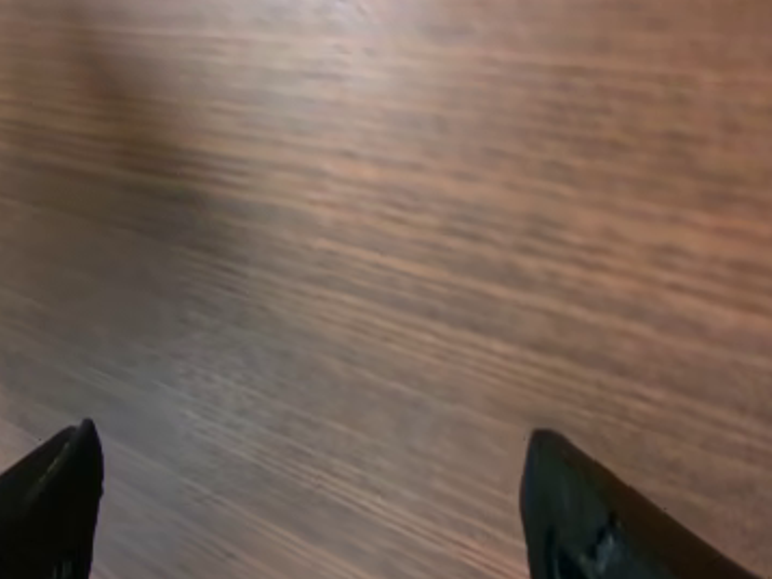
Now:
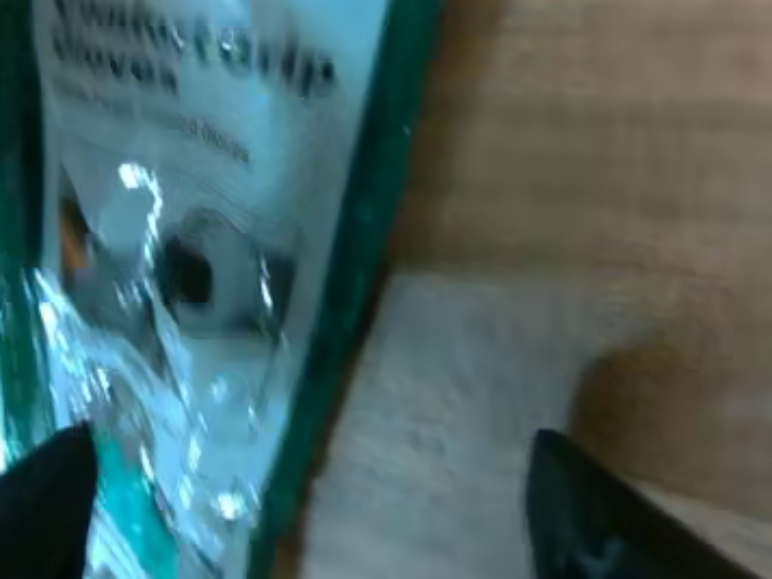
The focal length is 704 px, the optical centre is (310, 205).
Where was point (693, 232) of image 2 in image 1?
out of view
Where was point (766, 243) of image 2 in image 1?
out of view
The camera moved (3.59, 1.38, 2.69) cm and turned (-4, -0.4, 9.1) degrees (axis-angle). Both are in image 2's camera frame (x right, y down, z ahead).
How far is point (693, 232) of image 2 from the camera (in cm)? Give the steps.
In image 1: out of view, so can't triangulate
Estimated depth: about 8.4 cm
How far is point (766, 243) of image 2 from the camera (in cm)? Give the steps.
In image 1: out of view, so can't triangulate
Estimated depth: about 8.1 cm
